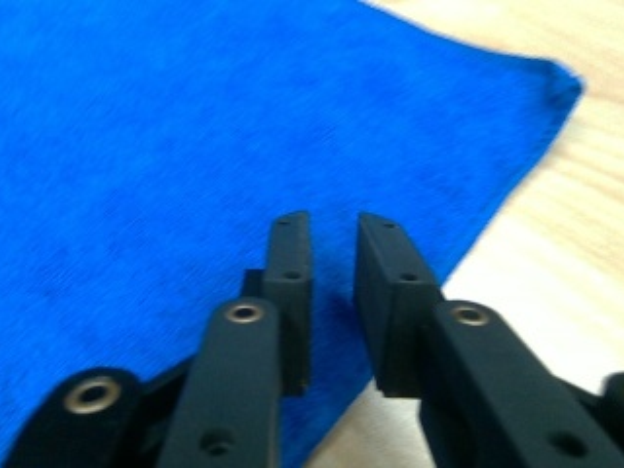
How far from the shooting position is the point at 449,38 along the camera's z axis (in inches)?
7.26

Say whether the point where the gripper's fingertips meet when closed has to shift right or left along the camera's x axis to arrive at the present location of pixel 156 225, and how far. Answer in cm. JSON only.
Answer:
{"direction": "left", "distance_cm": 5.5}

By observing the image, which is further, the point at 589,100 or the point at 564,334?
the point at 589,100

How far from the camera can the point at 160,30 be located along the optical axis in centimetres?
18.3

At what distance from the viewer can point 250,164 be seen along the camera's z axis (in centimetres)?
14.8

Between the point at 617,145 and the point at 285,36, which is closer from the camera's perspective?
the point at 617,145

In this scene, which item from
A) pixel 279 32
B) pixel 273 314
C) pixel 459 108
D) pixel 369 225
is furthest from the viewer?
pixel 279 32

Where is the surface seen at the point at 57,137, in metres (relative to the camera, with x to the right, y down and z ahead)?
(-0.094, -0.035, 0.152)

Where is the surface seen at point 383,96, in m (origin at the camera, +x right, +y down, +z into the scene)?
(0.028, -0.054, 0.166)

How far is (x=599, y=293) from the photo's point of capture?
12.8 centimetres

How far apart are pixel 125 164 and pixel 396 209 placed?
0.311 feet

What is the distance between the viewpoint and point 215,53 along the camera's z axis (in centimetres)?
17.6

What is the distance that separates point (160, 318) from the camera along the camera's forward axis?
0.12 metres

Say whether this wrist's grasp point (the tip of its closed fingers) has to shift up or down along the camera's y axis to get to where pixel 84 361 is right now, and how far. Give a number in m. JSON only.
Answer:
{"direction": "down", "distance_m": 0.029}

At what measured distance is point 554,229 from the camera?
0.14 m

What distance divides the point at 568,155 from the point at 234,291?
0.13 meters

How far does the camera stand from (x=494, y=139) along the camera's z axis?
0.15m

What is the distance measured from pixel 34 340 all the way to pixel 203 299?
4.8cm

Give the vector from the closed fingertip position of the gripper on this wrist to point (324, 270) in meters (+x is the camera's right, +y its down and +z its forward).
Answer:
(-0.002, 0.003, 0.001)

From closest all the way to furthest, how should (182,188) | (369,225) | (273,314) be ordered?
(273,314), (369,225), (182,188)

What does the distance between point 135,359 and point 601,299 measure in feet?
0.44

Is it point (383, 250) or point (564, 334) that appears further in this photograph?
point (564, 334)

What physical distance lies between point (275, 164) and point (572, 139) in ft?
0.36

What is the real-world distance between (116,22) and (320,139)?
11.4cm

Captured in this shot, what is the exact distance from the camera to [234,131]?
0.15m

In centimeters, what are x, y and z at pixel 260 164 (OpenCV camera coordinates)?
(-1.8, -2.4, 14.8)

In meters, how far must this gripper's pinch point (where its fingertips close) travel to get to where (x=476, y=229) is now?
0.05
